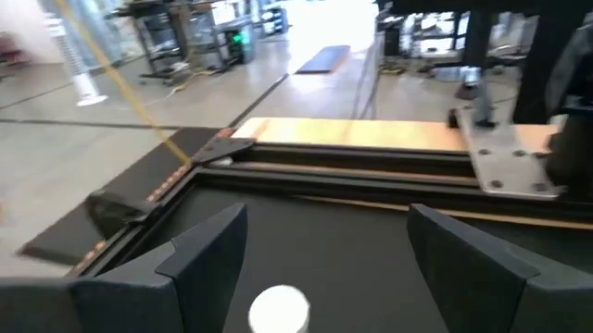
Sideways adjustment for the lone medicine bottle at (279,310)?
0.7 in left

